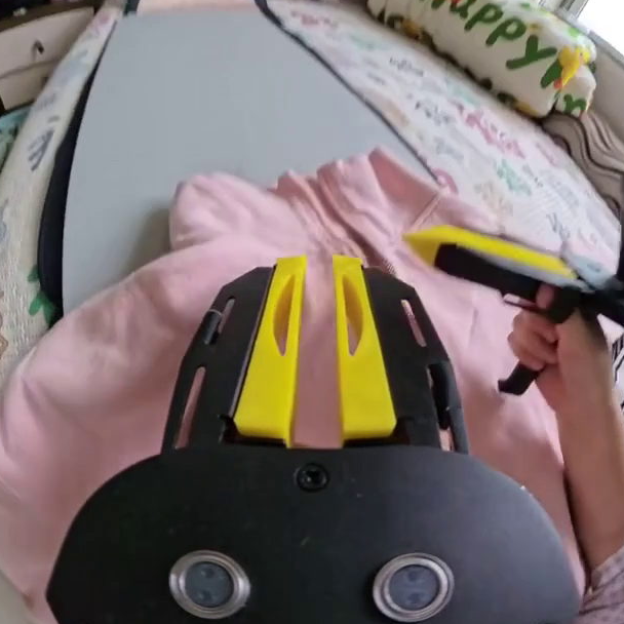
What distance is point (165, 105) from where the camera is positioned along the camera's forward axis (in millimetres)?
296

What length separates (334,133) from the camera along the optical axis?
35.1 cm

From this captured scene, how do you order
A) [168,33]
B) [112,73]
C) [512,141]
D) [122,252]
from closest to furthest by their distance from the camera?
[122,252]
[112,73]
[168,33]
[512,141]

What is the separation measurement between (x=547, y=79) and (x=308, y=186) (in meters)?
1.17

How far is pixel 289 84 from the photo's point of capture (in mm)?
391

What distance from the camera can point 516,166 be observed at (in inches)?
19.74

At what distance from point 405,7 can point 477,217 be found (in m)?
1.31

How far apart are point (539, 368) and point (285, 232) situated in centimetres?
24.1

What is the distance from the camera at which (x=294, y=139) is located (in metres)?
0.32

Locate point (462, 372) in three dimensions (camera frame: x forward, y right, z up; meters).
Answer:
(0.231, 0.129, -0.057)

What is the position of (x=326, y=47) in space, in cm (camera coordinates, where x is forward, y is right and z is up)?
(55.9, 3.7, 70.5)

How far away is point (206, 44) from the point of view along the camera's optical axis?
405 millimetres

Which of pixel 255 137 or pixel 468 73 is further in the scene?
pixel 468 73

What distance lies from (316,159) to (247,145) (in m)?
0.09

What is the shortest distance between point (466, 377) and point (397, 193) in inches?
7.94

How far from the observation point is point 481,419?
8.66 inches

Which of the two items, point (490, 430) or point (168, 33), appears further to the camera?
point (168, 33)

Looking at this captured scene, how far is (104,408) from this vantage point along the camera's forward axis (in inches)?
6.07

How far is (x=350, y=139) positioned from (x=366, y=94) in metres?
0.23

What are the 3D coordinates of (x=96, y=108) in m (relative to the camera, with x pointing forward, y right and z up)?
(0.266, -0.311, 0.264)

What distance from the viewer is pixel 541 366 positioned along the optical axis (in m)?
0.18

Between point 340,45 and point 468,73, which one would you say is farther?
point 468,73

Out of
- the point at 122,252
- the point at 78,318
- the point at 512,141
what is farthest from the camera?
the point at 512,141
